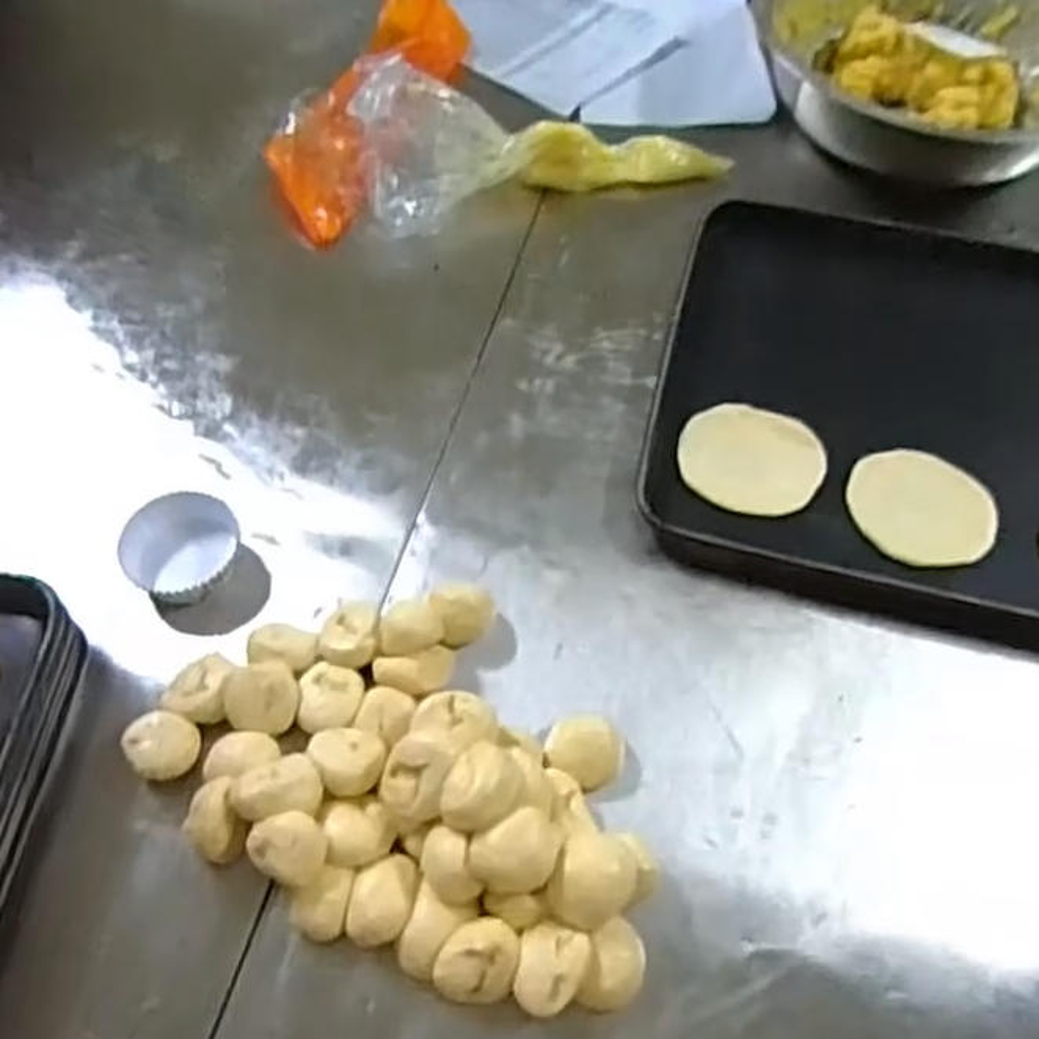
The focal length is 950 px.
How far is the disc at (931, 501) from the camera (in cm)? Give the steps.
Edges: (846, 506), (997, 506)
Actual span across the view ≈ 12.0 cm
Span in the image = 997 − 846 = 151 px
Distance = focal length × actual span / span in the image = 950 × 12.0 / 151 = 75.5 cm
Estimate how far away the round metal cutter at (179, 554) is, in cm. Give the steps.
Edges: (117, 546), (239, 546)
Actual span across the view ≈ 9.3 cm
Span in the image = 239 − 117 = 122 px
Distance = focal length × actual span / span in the image = 950 × 9.3 / 122 = 72.4 cm
